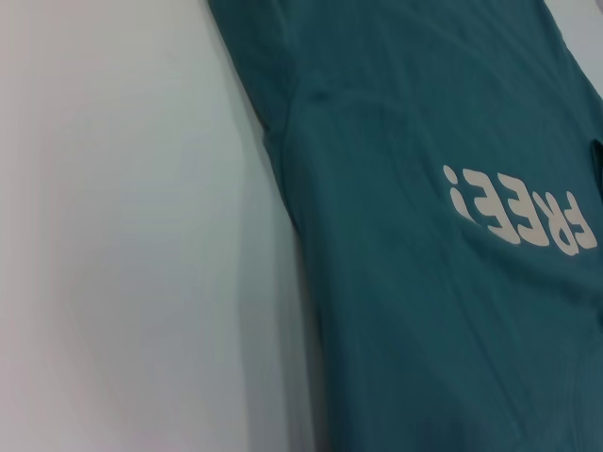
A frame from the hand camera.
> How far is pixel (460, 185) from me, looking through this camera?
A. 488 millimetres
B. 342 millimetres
B. 342 millimetres
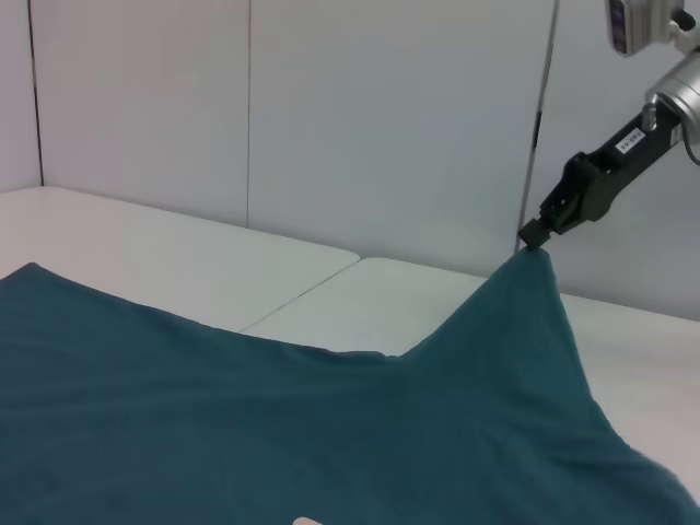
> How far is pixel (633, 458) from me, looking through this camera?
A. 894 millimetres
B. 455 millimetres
B. 455 millimetres
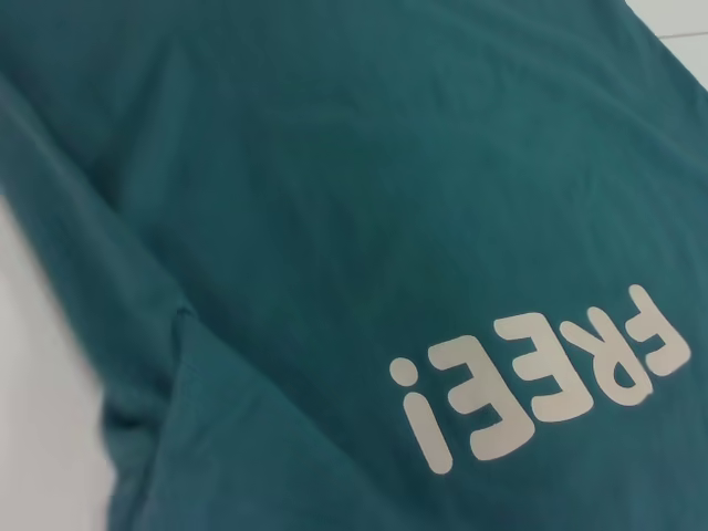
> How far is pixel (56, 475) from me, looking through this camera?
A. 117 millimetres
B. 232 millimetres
B. 232 millimetres
